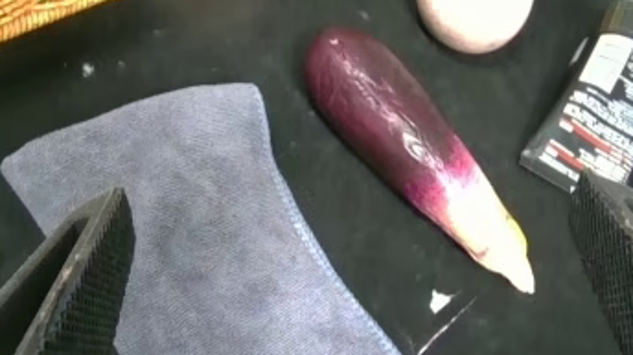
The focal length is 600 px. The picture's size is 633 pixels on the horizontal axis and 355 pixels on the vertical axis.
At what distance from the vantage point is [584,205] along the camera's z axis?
0.118m

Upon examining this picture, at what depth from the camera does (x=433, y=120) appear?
0.300m

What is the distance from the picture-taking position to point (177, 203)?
9.35 inches

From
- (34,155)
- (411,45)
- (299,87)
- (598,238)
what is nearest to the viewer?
(598,238)

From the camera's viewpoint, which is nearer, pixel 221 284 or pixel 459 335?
pixel 221 284

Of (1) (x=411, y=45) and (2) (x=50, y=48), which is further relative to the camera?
(1) (x=411, y=45)

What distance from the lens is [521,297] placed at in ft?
1.042

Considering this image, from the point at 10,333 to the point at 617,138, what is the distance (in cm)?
36.1

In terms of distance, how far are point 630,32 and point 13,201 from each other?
35.5 centimetres

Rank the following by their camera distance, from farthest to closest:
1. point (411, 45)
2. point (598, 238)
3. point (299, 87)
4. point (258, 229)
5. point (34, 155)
1. point (411, 45)
2. point (299, 87)
3. point (258, 229)
4. point (34, 155)
5. point (598, 238)

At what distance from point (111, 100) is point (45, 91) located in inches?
1.12

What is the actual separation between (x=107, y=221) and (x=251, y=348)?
5.49 inches

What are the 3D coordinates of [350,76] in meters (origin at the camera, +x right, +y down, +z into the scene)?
(0.016, -0.049, 0.293)

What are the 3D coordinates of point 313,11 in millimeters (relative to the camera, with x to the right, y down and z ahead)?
(-2, -93, 342)

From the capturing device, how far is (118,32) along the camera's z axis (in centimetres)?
29.2

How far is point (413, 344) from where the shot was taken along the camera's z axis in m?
0.283

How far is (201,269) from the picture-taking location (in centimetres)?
23.5

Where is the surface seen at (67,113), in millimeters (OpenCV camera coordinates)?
(-112, -29, 266)

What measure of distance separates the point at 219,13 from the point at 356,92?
0.286 feet

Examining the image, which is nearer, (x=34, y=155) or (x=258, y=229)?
(x=34, y=155)

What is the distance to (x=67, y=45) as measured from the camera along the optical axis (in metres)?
0.279

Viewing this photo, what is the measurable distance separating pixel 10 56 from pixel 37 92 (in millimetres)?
21

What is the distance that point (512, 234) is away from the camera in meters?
0.305
